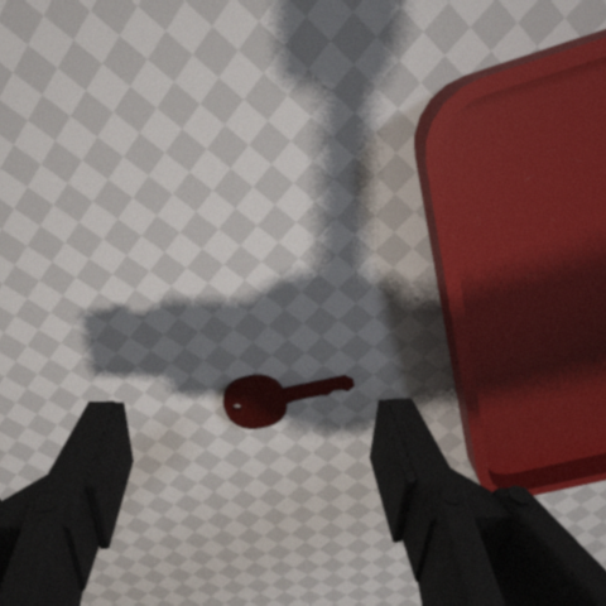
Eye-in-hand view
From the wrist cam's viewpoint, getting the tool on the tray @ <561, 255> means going up.
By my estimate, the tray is 0.173 m from the camera.
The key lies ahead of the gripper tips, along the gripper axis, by 0.050 m.
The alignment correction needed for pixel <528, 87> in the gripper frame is 0.085 m right and 0.087 m up.
